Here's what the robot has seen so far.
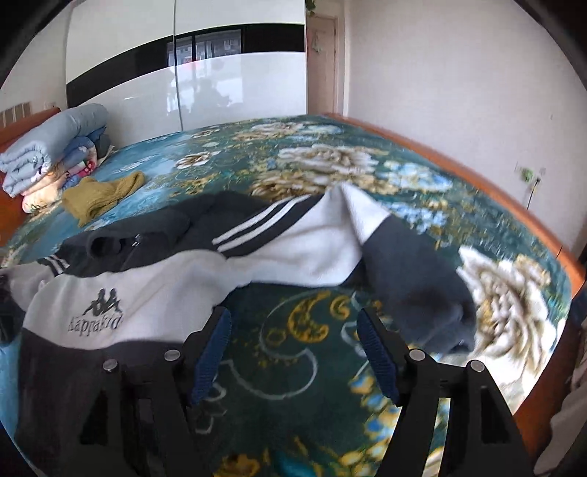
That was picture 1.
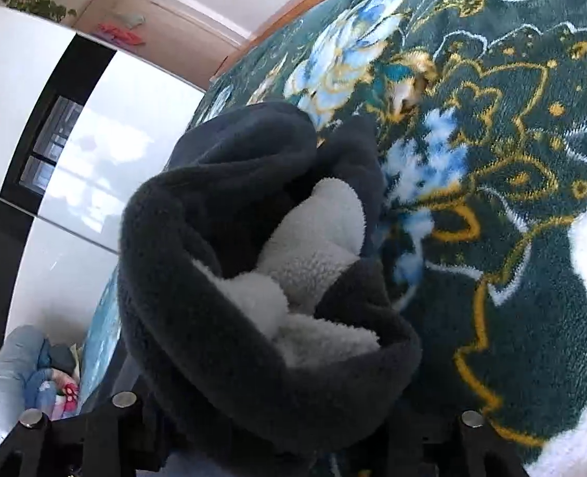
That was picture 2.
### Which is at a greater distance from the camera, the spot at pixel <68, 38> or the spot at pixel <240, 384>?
the spot at pixel <68, 38>

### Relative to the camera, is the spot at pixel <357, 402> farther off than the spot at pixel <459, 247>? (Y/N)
N

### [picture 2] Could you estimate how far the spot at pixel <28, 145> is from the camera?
1.211 m

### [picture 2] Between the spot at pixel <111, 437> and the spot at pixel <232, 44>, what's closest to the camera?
the spot at pixel <111, 437>

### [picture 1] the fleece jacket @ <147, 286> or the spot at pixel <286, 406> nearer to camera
the spot at pixel <286, 406>

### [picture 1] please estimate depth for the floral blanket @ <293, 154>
0.602 m

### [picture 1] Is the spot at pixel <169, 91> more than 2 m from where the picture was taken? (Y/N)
N

